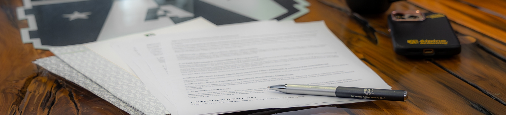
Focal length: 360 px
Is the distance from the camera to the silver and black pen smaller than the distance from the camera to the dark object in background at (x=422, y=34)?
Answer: Yep.
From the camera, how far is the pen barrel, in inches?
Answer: 13.4 inches.
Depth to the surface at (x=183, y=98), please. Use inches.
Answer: 14.0 inches.
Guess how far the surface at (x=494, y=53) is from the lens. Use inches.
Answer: 17.5 inches.
